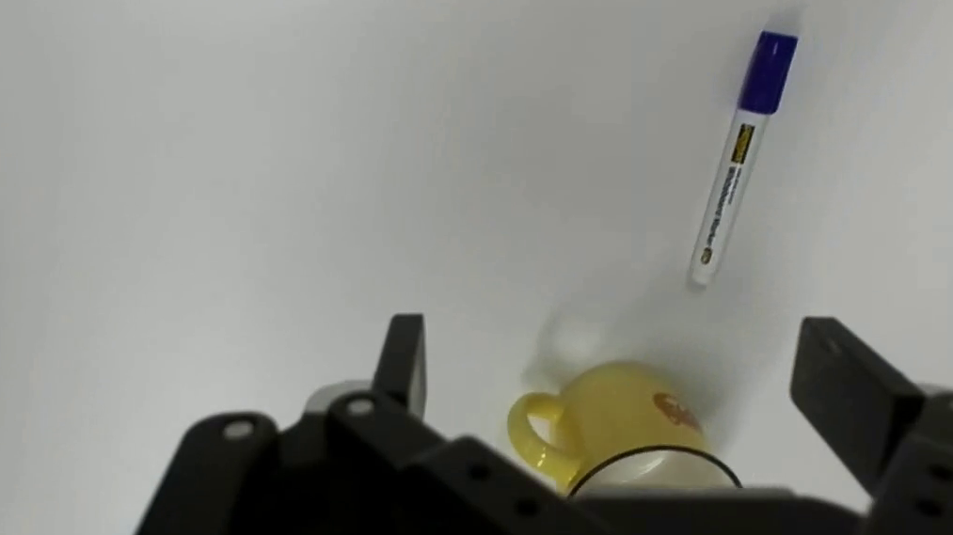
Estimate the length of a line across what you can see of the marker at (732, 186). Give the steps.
True size ≈ 13.4 cm
Edges: (702, 285), (779, 34)
Apparent size = sqrt((779 - 702)^2 + (285 - 34)^2) = 263 px
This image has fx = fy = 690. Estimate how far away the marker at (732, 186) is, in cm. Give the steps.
Depth = focal length * true size / apparent size = 690 * 13.4 / 263 = 35.2 cm
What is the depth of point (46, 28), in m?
0.33
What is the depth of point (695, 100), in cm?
35.2
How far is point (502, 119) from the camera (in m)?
0.35
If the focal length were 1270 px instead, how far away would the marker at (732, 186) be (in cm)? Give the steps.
Depth = focal length * true size / apparent size = 1270 * 13.4 / 263 = 64.7 cm
